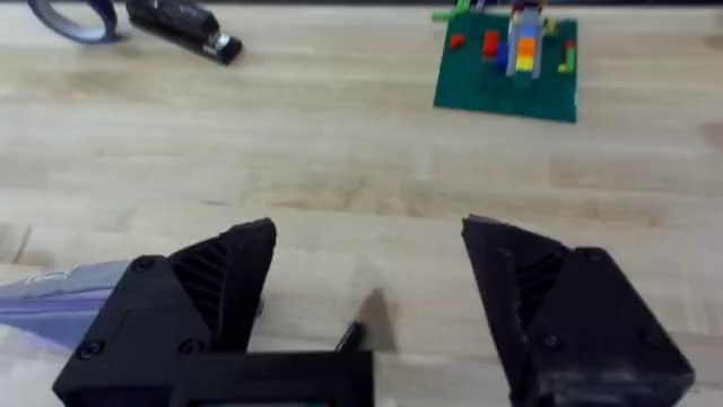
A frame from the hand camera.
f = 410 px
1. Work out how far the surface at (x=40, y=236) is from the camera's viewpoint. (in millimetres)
The camera is 468 millimetres from the surface at (x=40, y=236).
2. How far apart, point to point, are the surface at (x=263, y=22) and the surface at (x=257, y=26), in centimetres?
About 1.2 centimetres.
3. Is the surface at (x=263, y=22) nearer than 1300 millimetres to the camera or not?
Yep.
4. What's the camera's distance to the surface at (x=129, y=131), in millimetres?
Approximately 520 millimetres.
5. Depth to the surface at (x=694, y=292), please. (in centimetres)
Around 37.6 centimetres.
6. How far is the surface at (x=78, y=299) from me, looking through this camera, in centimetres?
About 33.3 centimetres.
